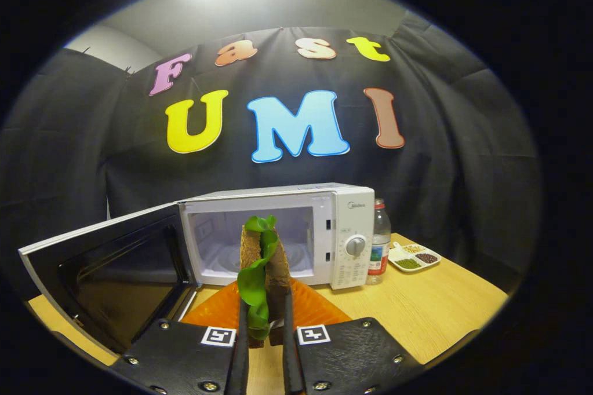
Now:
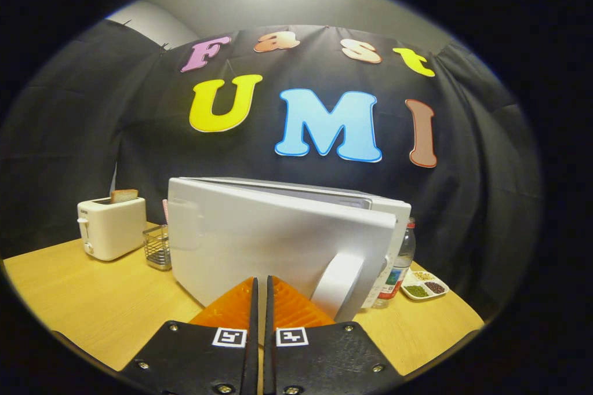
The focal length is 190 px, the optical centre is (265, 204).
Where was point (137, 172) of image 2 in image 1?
[129, 202]
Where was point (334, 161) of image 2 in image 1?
[306, 159]
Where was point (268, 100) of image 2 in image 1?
[237, 113]
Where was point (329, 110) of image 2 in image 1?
[294, 113]
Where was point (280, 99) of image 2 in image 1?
[248, 111]
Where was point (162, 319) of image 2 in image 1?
hidden
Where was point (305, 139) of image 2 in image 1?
[277, 144]
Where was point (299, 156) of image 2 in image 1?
[274, 161]
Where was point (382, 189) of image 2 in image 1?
[354, 177]
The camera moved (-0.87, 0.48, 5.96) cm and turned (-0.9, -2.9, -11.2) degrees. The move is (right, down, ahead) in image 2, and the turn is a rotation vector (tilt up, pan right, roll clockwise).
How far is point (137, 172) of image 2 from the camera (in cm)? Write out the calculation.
In image 1: (129, 202)
Lens distortion: too large to triangulate
Estimated depth: about 72.4 cm
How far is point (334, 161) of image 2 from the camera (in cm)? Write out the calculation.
In image 1: (306, 159)
Lens distortion: too large to triangulate
Estimated depth: about 54.2 cm
